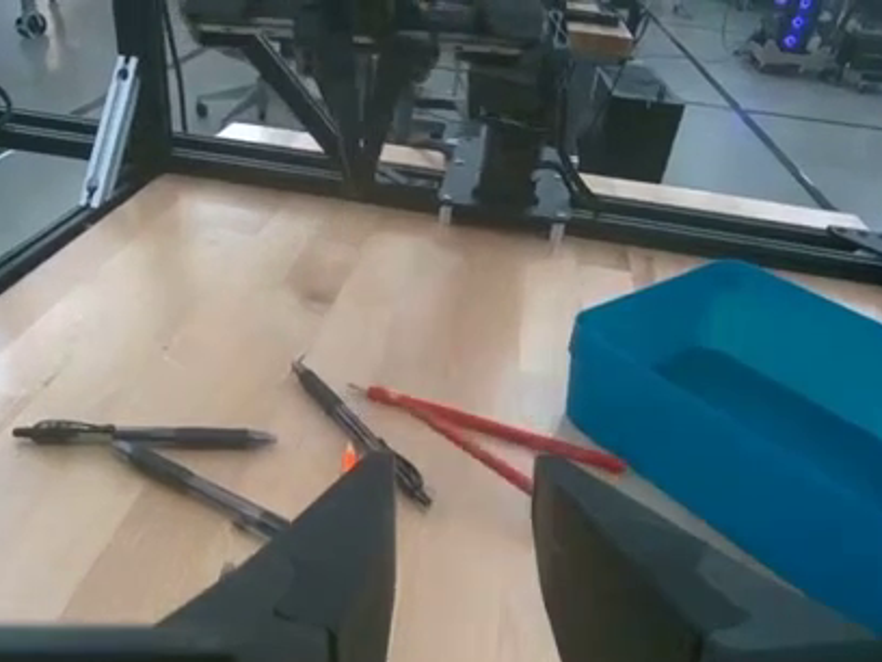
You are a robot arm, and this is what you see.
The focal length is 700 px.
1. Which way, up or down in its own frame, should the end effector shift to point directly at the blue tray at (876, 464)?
Move down.
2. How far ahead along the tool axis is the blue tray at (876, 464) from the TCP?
It's 11.6 in.
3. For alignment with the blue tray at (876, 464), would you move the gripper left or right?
Right, judging by the image.
